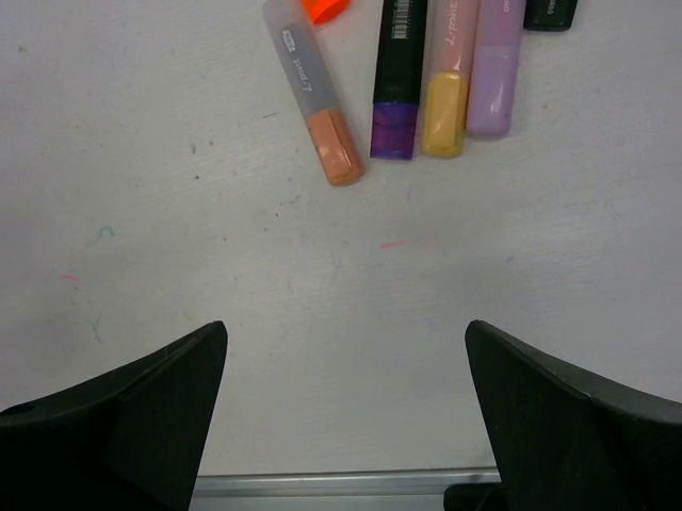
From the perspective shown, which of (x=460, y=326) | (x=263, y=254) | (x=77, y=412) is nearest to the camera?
(x=77, y=412)

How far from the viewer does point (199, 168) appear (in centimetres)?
29.8

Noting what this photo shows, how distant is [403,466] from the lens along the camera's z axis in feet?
1.031

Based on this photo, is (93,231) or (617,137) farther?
(93,231)

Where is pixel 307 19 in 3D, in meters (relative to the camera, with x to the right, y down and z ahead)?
(-0.026, -0.148, 0.253)

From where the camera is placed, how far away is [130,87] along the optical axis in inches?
11.69

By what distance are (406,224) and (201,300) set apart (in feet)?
0.556

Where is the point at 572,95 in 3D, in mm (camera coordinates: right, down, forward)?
(124, -93, 230)

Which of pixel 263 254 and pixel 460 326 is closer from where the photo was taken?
pixel 460 326

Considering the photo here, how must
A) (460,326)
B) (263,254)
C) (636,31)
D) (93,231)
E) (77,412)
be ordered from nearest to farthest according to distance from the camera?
(77,412), (636,31), (460,326), (263,254), (93,231)

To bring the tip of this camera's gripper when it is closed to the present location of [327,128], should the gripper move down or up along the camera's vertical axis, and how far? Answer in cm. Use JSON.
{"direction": "up", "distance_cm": 9.9}

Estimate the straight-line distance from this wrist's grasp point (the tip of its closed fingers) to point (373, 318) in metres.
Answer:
0.145

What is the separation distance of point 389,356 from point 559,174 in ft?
0.524

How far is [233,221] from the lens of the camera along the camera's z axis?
11.87 inches

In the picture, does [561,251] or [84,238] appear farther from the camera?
[84,238]

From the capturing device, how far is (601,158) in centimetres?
23.4

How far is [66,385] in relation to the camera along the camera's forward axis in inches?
15.19

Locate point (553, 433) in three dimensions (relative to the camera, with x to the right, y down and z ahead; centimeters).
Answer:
(4.3, 3.6, 8.7)

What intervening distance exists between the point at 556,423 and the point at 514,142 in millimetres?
195

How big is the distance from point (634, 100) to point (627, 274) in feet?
0.318

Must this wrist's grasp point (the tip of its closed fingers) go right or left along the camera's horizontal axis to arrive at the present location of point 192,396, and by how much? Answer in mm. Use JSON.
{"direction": "left", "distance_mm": 42}

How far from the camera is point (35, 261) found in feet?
1.177

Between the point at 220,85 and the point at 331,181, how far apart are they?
104 millimetres

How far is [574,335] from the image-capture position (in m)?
0.260

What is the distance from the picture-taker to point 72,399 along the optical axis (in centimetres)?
7.7

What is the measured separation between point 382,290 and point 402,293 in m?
0.014

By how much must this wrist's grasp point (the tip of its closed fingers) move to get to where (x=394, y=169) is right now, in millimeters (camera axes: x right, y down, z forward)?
(30, -76, 115)
